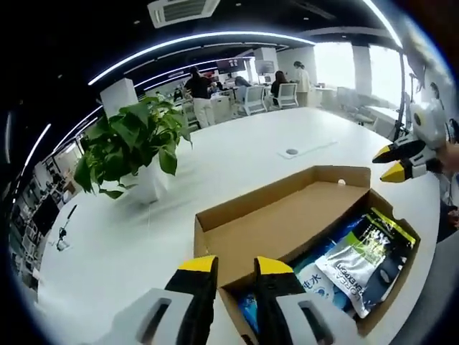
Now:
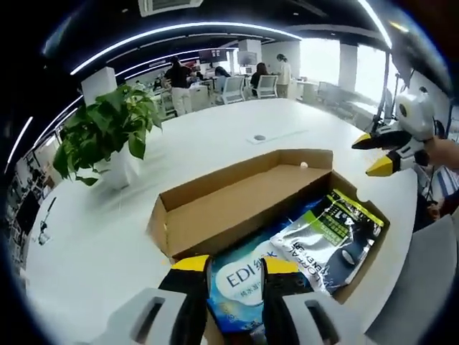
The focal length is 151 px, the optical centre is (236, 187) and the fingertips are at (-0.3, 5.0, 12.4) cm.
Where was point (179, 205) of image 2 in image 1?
[217, 225]
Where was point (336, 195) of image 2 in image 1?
[374, 214]
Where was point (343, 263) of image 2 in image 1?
[381, 282]
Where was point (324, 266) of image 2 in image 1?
[364, 287]
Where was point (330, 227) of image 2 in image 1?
[370, 247]
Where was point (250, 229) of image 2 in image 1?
[298, 253]
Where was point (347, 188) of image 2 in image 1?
[384, 207]
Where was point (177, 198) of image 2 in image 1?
[215, 218]
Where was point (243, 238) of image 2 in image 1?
[291, 262]
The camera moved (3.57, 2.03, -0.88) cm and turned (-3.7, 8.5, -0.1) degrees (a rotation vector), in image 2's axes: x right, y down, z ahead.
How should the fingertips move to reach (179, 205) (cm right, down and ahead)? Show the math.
Same point in image 1: (217, 225)
Lens distortion: too large to triangulate
Estimated depth ~ 28.7 cm
Right of the camera ~ -11.4 cm
Down from the camera ~ 3.5 cm
Offset = (right, down, depth) - fingertips = (-11.4, 3.5, 28.7) - (-0.3, 5.0, 12.4) = (-11.1, -1.5, 16.3) cm
Between the fingers? no
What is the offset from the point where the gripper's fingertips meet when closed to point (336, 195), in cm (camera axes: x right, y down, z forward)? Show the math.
Same point in image 1: (374, 214)
Lens distortion: too large to triangulate
Estimated depth ~ 22.7 cm
Right of the camera ~ 17.7 cm
Down from the camera ~ 1.3 cm
Offset = (right, down, depth) - fingertips = (17.7, 1.3, 22.7) - (-0.3, 5.0, 12.4) = (18.0, -3.7, 10.3) cm
Between the fingers? no
